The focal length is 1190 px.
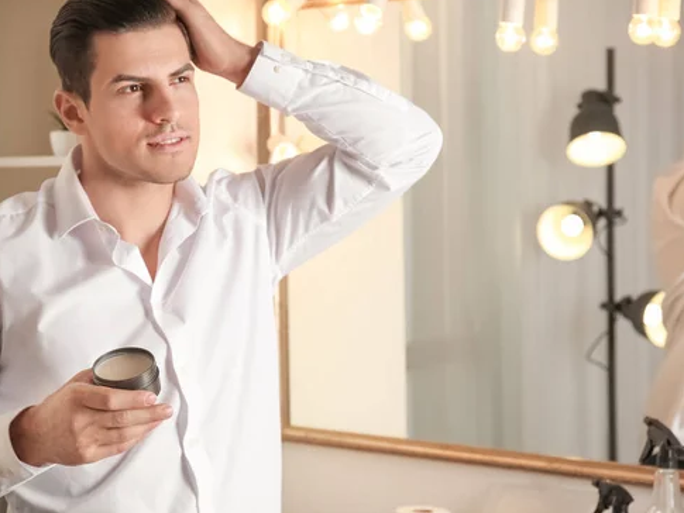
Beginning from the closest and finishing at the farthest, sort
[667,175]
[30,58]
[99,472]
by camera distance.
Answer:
1. [99,472]
2. [667,175]
3. [30,58]

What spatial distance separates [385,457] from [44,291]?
1.06 metres

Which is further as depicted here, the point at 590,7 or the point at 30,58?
the point at 30,58

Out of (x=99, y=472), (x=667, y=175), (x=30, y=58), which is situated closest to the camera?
(x=99, y=472)

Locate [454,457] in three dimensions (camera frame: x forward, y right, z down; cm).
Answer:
(236, 22, 40)

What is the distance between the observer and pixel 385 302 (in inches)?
98.7

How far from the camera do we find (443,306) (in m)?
2.42

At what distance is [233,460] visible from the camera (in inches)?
65.2

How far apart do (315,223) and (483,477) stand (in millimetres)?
791

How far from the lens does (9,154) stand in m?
2.76

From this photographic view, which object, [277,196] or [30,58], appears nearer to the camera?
[277,196]

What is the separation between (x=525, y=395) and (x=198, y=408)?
34.3 inches

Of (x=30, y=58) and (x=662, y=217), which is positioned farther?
(x=30, y=58)

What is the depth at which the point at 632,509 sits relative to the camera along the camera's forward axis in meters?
2.16

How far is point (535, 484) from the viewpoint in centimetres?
227

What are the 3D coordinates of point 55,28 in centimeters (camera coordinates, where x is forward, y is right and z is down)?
(170, -41, -33)

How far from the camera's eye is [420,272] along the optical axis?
2.45 metres

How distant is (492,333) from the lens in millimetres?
2352

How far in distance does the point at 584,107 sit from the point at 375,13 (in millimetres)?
465

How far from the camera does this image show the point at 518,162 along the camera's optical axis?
7.58ft

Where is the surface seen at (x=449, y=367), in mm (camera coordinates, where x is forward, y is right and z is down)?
(2410, 217, 224)

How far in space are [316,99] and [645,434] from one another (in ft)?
3.01

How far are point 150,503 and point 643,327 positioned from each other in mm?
1004
